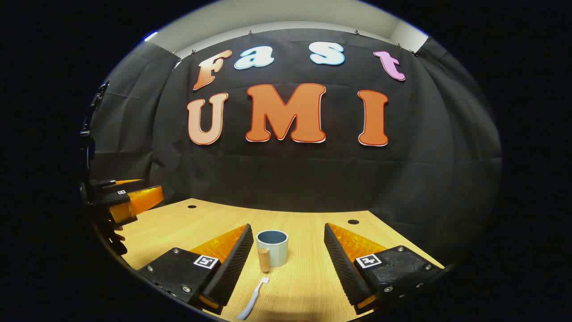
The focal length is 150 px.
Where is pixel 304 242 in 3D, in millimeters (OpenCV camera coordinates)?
(54, 268, 380)

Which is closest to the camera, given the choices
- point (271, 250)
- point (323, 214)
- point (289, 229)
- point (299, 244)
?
point (271, 250)

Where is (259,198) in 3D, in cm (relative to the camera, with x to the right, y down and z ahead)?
(-14.6, 20.8, 75.0)

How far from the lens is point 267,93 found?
0.629 m

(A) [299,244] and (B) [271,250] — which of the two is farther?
(A) [299,244]

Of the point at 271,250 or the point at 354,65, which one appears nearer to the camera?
the point at 271,250

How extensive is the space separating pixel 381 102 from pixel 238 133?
763 mm

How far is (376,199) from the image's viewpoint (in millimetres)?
647

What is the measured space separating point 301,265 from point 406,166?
29.18 inches

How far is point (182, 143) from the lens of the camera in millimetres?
771

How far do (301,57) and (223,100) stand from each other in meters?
0.513

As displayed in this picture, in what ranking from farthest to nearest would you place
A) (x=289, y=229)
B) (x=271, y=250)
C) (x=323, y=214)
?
(x=323, y=214) > (x=289, y=229) > (x=271, y=250)

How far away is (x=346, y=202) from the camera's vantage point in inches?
26.74

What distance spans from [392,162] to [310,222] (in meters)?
0.531

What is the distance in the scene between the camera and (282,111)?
0.638 meters

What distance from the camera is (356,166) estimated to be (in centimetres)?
63.7

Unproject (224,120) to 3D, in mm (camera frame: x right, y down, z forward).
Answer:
(-342, -272, 698)

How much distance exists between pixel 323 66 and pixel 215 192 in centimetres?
101.3

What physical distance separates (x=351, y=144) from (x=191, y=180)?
1.004 metres

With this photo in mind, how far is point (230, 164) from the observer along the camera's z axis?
739 millimetres

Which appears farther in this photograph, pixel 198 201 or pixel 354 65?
pixel 198 201

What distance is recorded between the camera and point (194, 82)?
2.234 ft

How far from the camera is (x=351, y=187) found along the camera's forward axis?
2.168ft
